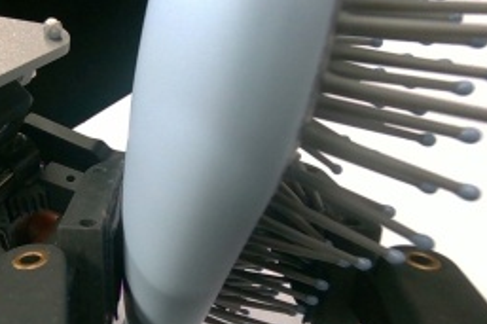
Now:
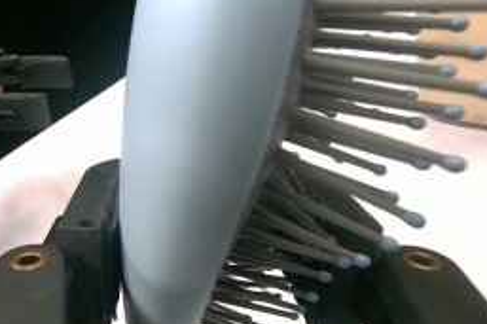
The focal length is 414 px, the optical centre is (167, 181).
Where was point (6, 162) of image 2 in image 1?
hidden
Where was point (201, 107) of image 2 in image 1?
moved
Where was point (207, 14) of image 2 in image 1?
moved
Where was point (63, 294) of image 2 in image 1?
on the gripper
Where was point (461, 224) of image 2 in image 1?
out of view
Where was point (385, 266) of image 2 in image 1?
on the gripper
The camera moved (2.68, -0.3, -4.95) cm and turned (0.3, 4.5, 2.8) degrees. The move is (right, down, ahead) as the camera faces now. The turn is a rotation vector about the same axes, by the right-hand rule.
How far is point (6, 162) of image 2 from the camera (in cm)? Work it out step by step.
Match in image 1: hidden, so can't triangulate
Depth ≈ 51.2 cm
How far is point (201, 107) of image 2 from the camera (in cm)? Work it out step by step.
Match in image 1: it moved, so can't triangulate
Depth ≈ 5.4 cm
